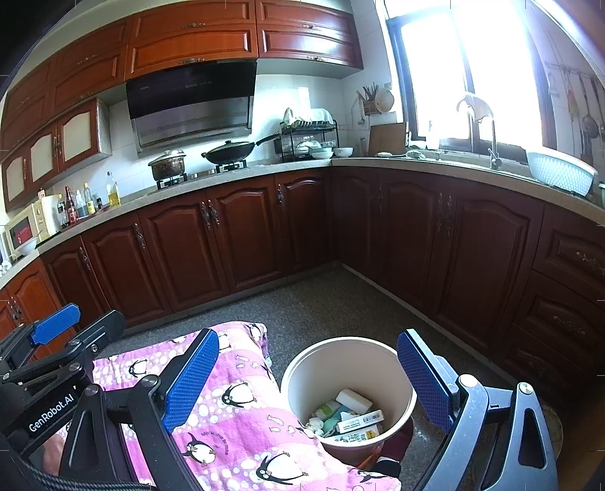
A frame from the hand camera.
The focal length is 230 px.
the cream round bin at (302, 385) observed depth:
49.9 cm
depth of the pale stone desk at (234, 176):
115.7 cm
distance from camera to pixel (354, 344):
51.3 cm
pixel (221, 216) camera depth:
121.9 cm
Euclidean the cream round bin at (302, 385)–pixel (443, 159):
146.9 cm
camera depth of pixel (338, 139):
171.3 cm
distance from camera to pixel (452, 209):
75.5 cm
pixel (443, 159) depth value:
116.9 cm
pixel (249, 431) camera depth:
25.5 cm
